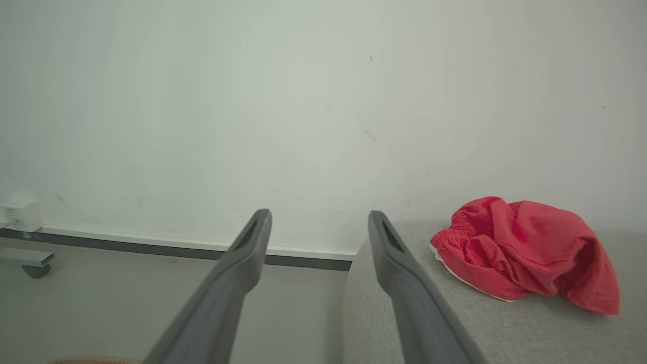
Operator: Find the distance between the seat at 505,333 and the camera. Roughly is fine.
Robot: Around 0.22 m
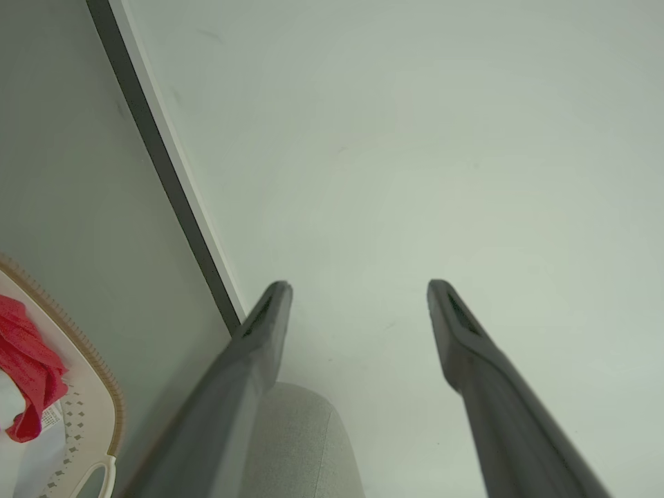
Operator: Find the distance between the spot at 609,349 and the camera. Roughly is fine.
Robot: Around 0.75 m
